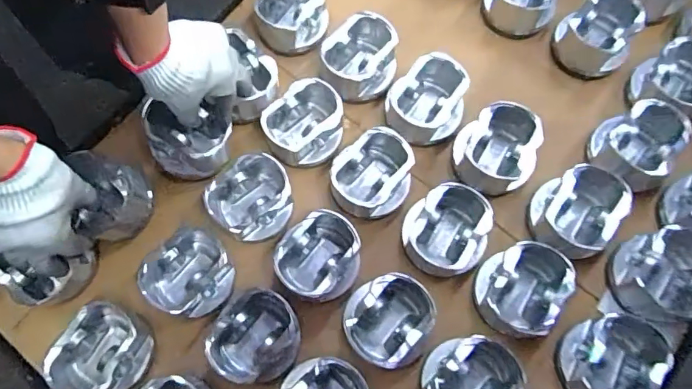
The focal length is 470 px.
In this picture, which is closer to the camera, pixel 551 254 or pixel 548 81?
pixel 551 254

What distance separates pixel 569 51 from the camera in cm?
64.6

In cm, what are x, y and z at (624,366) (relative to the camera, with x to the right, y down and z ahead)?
(28.6, 17.8, 48.9)

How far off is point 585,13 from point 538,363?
1.429 feet

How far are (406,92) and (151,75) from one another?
28.4cm

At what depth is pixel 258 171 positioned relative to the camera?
56.2 centimetres

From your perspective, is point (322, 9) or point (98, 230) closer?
point (98, 230)

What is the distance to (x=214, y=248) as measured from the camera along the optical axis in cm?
54.4

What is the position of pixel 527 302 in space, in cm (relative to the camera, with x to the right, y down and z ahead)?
(19.8, 11.8, 51.8)

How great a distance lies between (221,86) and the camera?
0.495 metres

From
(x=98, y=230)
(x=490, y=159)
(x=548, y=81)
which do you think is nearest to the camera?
(x=98, y=230)

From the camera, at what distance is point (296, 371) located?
0.486 m

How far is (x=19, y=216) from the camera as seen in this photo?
402mm

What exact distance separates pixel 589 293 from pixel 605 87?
28.6 cm

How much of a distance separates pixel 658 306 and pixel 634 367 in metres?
0.067

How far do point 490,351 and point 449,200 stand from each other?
179 mm

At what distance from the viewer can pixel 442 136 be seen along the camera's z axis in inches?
23.42

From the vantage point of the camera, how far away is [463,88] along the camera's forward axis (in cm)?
57.6

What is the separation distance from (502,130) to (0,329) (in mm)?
629

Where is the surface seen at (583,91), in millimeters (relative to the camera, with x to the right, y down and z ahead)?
(319, -138, 658)

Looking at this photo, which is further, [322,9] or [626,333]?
[322,9]

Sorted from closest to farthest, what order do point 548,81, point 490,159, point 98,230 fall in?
point 98,230 < point 490,159 < point 548,81

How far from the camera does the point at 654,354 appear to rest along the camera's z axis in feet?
1.612
